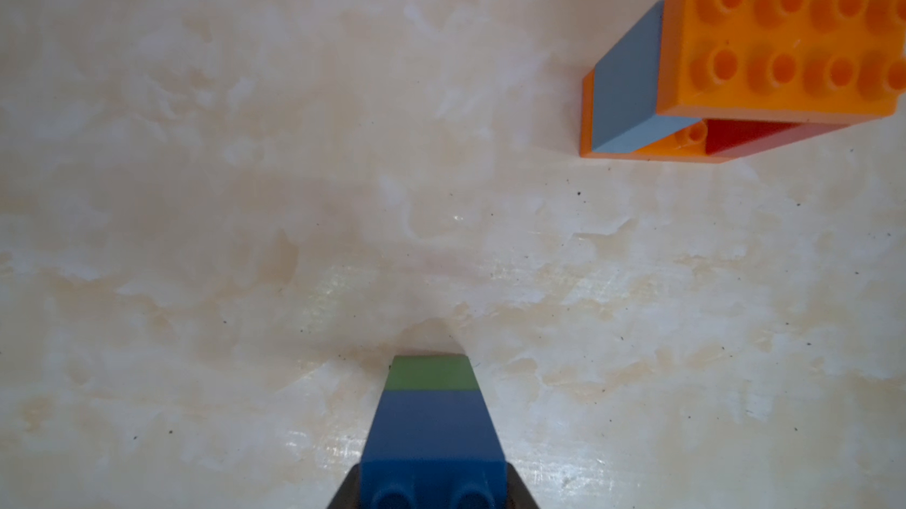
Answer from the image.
L/R of the dark blue lego brick located at (629, 125) w.r.t. gripper: right
depth of the dark blue lego brick located at (629, 125): 120 mm
alignment offset from the tool axis to the orange-topped block located at (772, 48): right 90 mm, up 94 mm
depth to the orange-topped block located at (772, 48): 95 mm
